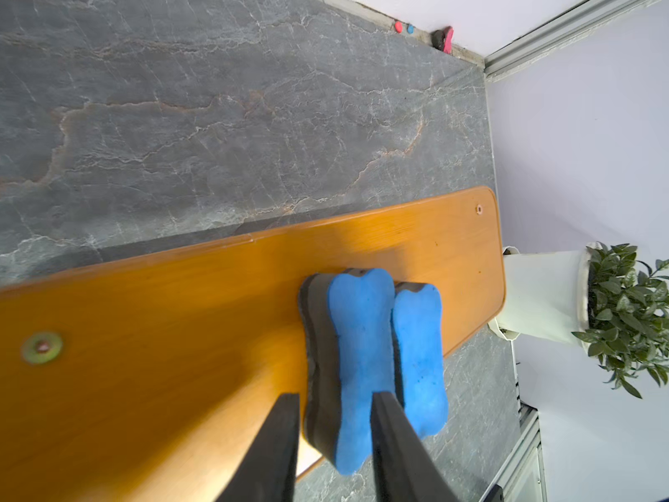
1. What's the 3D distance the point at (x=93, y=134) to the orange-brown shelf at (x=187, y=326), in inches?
7.0
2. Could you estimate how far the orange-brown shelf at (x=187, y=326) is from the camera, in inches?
3.6
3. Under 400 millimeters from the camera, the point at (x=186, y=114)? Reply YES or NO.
YES
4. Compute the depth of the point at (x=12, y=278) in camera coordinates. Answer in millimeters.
162
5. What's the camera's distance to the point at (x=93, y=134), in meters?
0.185
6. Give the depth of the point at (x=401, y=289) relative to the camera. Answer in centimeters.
13.0
